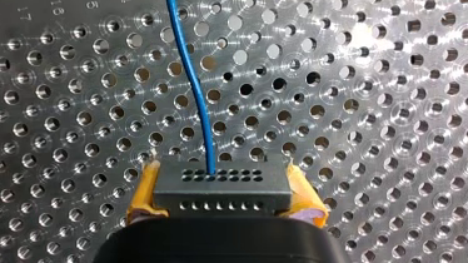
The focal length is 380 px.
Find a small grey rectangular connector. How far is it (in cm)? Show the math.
Pixel: (247, 189)
Edge pixels: (155, 187), (288, 185)
Size in pixels = √((288 − 155)² + (187 − 185)²) = 133 px
Actual size ≈ 4.0 cm
Distance = focal length × actual size / size in pixels = 380 × 4.0 / 133 = 11.4 cm
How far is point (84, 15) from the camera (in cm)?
21.8
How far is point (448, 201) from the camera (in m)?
0.24
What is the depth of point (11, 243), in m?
0.25
